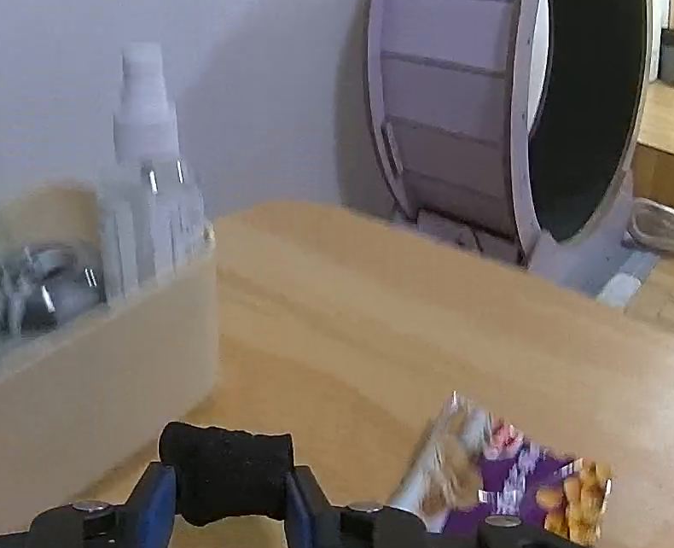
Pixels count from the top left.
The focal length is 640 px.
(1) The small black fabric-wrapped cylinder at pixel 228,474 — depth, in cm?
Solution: That's 14.8 cm.
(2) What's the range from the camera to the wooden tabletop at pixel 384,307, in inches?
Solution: Close to 12.7 in.
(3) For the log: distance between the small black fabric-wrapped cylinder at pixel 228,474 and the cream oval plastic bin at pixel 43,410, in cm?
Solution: About 6.4 cm, straight-line.
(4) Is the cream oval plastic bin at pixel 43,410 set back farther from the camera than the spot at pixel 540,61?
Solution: no
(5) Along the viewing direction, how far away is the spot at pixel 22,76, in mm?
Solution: It's about 727 mm away.
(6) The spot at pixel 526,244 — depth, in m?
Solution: Depth: 1.062 m.
